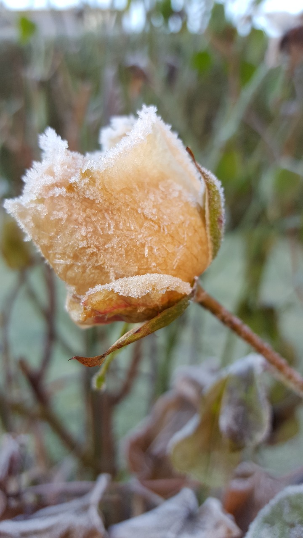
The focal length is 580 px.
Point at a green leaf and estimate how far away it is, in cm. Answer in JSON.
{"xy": [224, 424], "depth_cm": 16.2}
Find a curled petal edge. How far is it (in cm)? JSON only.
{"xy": [126, 299], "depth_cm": 11.8}
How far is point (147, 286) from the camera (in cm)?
11.4
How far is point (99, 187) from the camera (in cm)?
11.4
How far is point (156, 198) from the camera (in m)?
0.12
